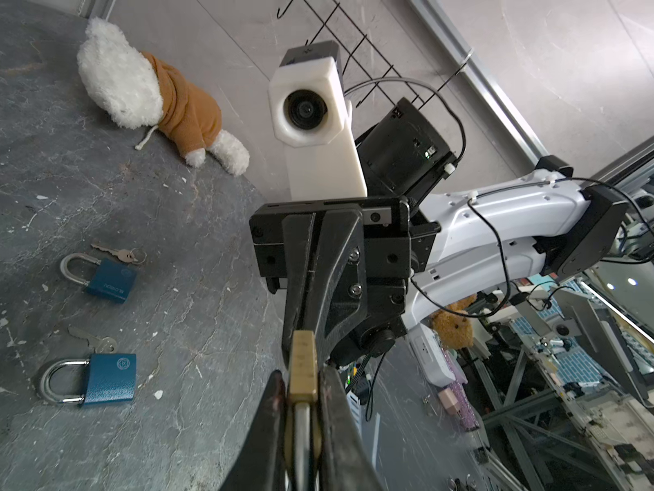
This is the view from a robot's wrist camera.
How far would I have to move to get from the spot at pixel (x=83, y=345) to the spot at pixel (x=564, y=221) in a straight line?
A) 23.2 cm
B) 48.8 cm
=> B
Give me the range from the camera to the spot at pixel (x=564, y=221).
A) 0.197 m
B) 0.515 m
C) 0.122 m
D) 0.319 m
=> D
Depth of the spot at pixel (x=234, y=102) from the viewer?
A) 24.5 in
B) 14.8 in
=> A
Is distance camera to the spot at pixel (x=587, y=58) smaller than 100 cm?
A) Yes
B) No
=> A
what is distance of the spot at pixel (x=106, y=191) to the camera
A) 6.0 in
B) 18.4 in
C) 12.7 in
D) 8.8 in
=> C
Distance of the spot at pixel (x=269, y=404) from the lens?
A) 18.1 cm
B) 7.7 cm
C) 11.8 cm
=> B
